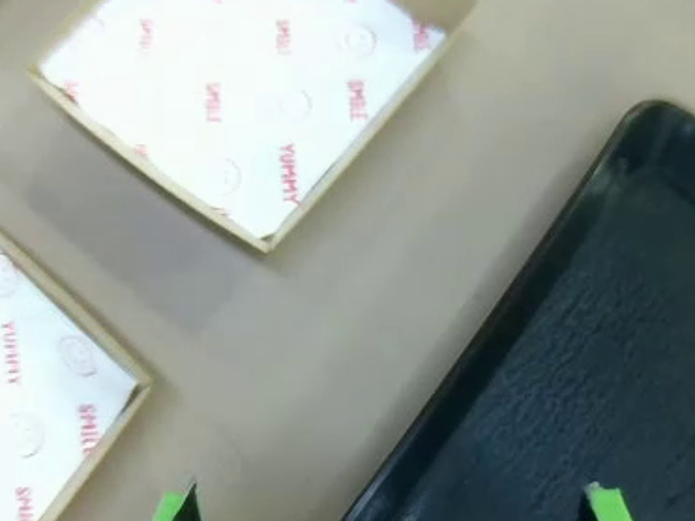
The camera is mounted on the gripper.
The distance from the camera to the spot at (413,478) is 24.8 cm.
Measured in 3D, the distance from the spot at (208,225) to the spot at (379,270) is 7.2 cm.
In camera coordinates, the spot at (405,306) has a depth of 27.3 cm.
